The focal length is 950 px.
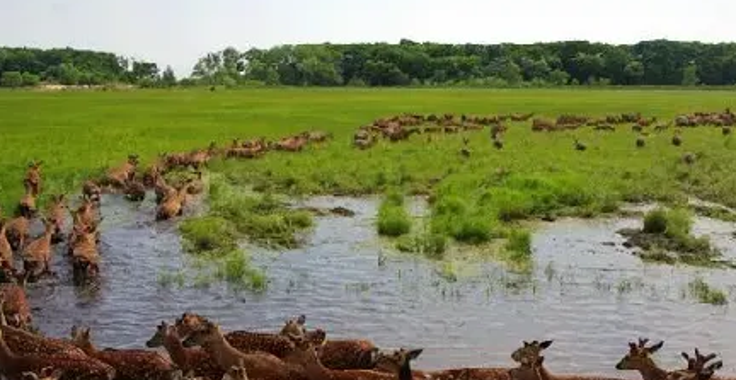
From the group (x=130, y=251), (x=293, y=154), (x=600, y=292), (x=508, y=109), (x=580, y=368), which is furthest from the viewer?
(x=508, y=109)

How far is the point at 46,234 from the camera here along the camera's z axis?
1994 centimetres

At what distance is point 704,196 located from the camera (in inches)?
1174

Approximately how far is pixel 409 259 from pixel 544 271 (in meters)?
2.95

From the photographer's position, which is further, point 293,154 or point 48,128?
point 48,128

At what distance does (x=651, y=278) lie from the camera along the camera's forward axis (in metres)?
19.2

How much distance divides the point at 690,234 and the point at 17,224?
15983 millimetres

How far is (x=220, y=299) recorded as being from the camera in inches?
686

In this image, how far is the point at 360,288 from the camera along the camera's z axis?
18.2 meters

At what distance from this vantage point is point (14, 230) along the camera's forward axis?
21.1 meters

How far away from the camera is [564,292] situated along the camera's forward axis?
18073mm

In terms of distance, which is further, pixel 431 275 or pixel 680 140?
pixel 680 140

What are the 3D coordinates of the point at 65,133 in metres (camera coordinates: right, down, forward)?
(-16.35, -3.04, 51.18)

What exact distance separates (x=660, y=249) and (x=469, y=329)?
7.78 metres

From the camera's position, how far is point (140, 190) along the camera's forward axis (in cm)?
2877

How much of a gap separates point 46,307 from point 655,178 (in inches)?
880

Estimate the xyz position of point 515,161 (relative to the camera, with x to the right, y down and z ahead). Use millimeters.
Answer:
(5863, -1152, 37894)

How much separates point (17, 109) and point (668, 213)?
60.5 metres

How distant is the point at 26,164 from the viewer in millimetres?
35844

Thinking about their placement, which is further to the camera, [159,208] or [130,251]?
[159,208]

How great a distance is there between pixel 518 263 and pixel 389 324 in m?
5.45

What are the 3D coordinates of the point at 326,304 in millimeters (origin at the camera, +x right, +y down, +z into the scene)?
(-754, 2061, 17141)

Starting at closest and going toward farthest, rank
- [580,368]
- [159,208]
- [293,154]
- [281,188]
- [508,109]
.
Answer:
[580,368], [159,208], [281,188], [293,154], [508,109]
